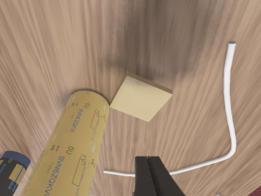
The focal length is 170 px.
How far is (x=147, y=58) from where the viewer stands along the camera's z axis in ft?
0.565

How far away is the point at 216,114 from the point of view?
0.217m

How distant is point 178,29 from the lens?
15.1cm

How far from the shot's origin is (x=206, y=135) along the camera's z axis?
0.811 feet

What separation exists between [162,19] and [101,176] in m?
0.334

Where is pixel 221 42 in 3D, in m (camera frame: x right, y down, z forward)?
(0.079, -0.049, 0.156)

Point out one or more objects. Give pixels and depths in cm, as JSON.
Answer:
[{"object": "tile", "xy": [140, 97], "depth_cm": 19.9}, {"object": "can", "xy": [64, 168], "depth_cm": 13.8}]

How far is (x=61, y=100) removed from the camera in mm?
226

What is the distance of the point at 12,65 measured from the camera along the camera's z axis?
7.54 inches

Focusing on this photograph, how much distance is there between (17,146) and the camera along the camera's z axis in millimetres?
324

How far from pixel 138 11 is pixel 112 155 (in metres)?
0.243

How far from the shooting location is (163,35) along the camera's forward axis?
155mm

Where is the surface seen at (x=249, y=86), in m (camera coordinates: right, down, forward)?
(0.119, -0.012, 0.186)
